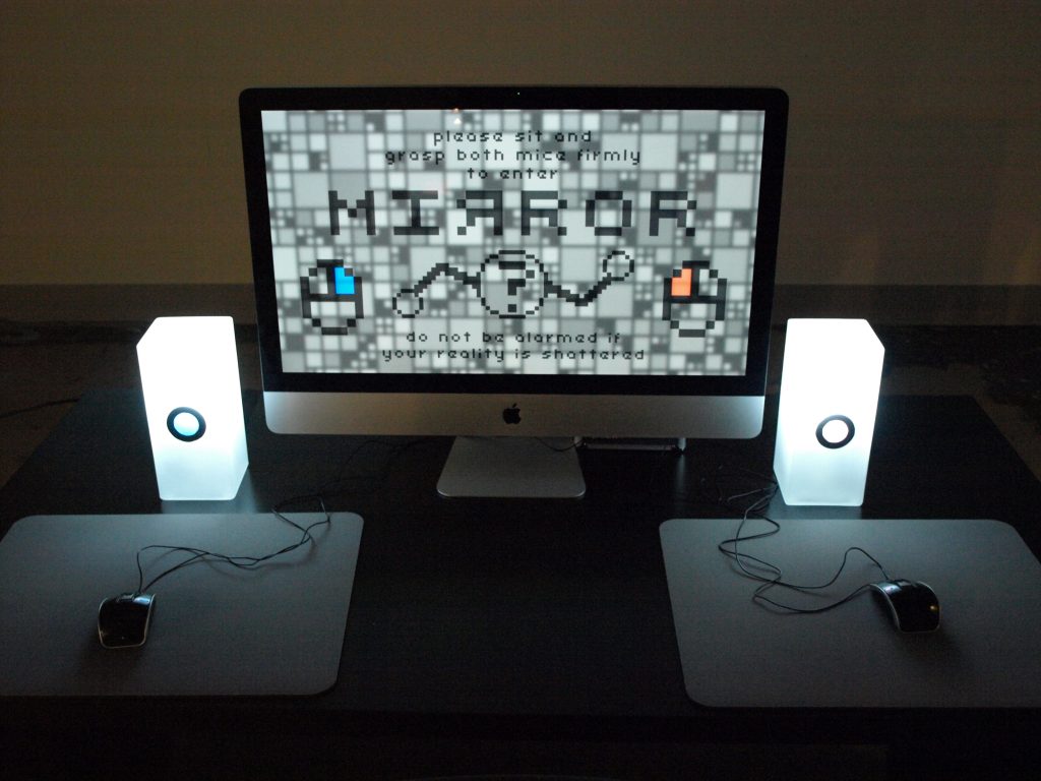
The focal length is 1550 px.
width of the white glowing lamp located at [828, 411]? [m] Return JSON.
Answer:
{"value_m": 0.11}
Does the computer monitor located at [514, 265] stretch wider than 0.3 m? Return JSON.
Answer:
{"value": true}
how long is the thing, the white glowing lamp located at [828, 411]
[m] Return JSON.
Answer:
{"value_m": 0.21}
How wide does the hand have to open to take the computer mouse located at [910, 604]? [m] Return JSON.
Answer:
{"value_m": 0.06}
